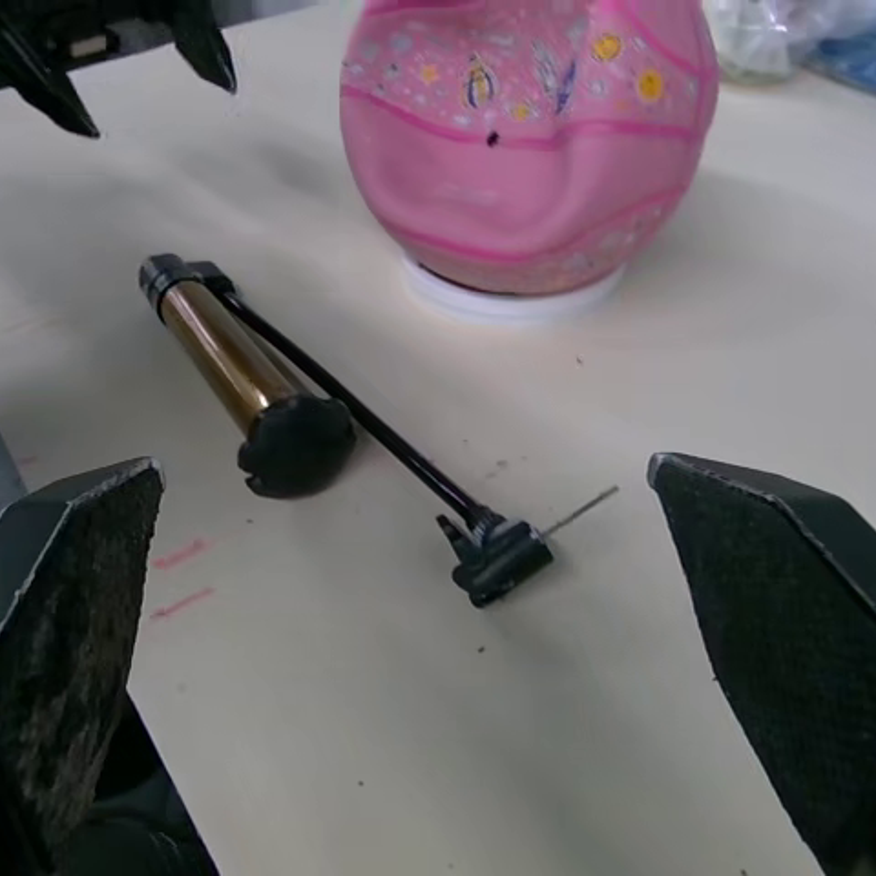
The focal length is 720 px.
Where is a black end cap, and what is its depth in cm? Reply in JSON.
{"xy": [300, 438], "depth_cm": 26.4}
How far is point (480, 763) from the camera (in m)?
0.198
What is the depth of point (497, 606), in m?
0.235
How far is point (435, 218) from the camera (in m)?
0.327
